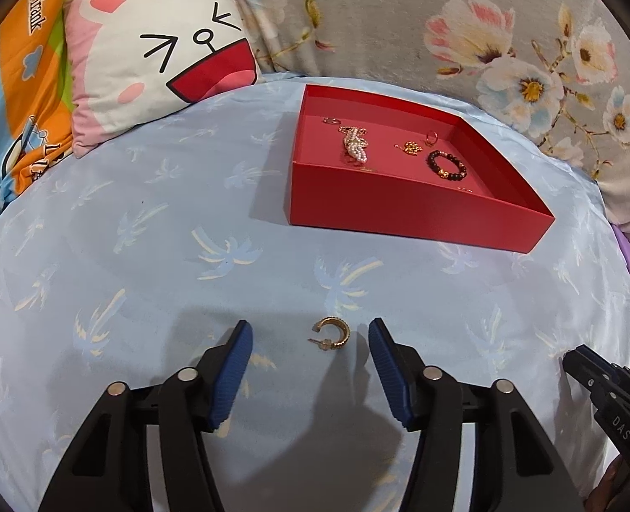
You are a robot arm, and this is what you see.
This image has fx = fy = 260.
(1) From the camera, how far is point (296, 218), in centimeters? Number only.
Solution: 17.4
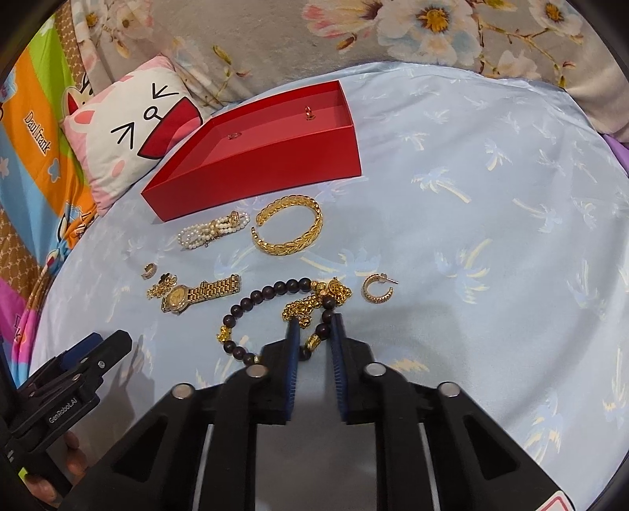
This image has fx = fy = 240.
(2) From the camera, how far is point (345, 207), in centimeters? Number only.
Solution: 18.7
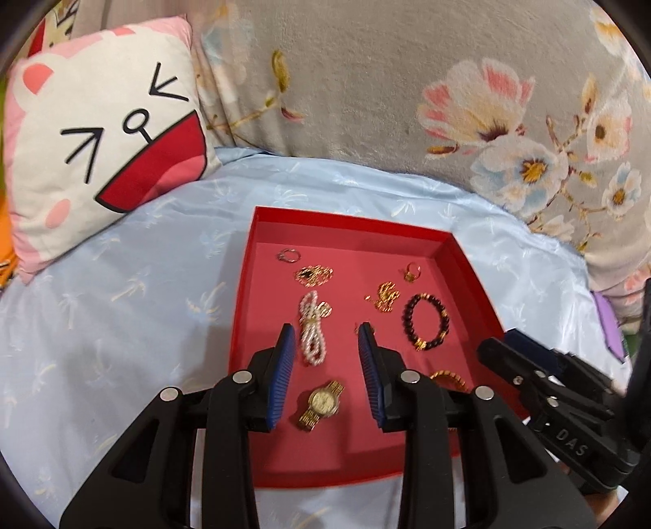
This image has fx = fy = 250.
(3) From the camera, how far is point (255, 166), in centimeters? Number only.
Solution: 36.0
